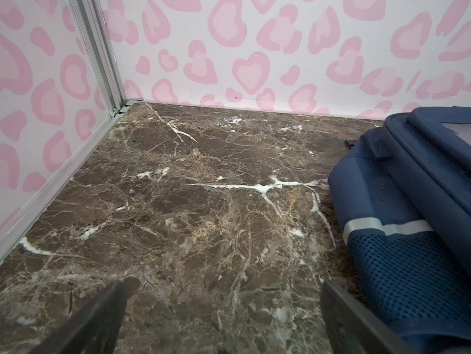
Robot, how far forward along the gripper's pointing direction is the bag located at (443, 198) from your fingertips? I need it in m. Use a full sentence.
The bag located at (443, 198) lies ahead of the gripper tips, along the gripper axis, by 0.074 m.
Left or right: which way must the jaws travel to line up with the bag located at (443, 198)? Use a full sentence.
With the gripper as reference, the bag located at (443, 198) sits to the right.
